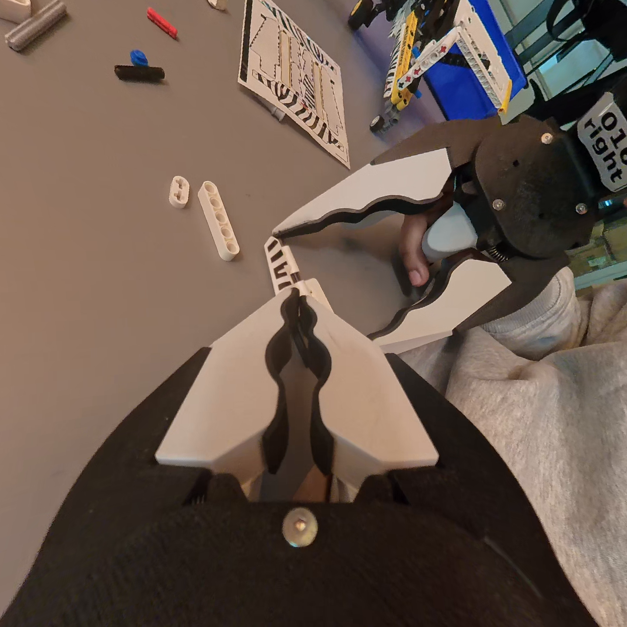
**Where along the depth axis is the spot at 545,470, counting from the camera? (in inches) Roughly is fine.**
7 in

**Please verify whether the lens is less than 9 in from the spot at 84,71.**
yes

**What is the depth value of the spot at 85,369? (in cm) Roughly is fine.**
10 cm

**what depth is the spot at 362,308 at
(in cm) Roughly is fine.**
21 cm

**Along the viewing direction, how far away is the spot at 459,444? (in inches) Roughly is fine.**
3 in

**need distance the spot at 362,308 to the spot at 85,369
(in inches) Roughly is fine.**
6 in

